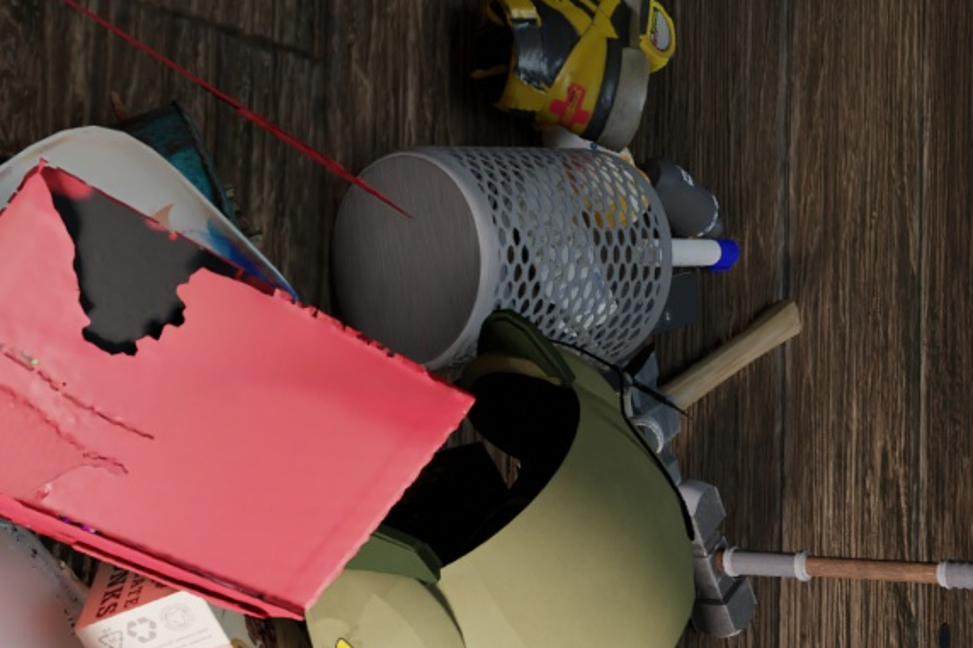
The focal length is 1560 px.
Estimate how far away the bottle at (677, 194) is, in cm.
133.2
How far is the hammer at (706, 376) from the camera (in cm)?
136.8
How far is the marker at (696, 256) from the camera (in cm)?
136.0
